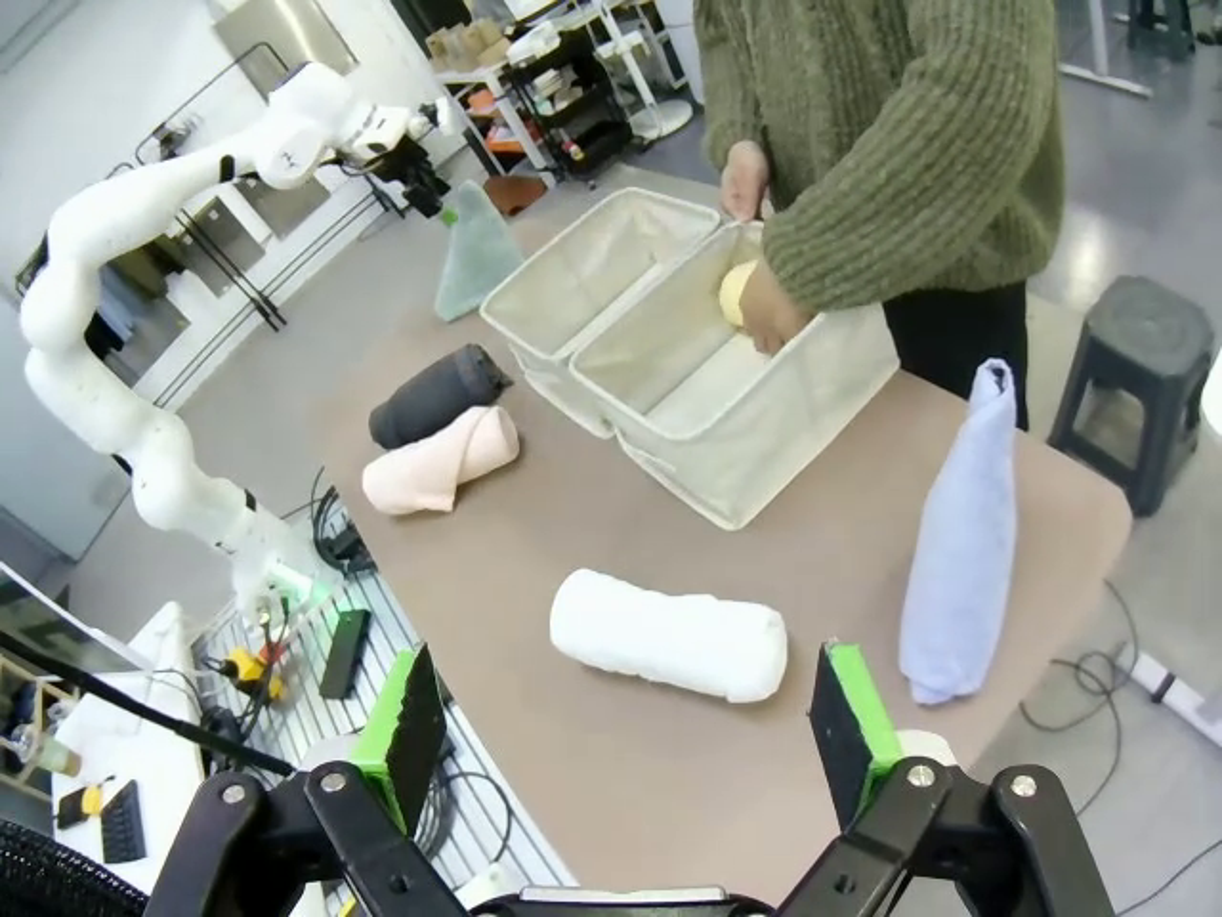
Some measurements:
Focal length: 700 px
Query: Keeping the pale pink terry roll at (x=413, y=478) visible while masking the white roll at (x=707, y=644), from which side of the image should a card slide in: right or left? Format: JSON
Result: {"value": "right"}
Query: If you ran np.fliplr on the photo, which side would the pale pink terry roll at (x=413, y=478) appear on, left or right? Format: JSON
Result: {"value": "right"}
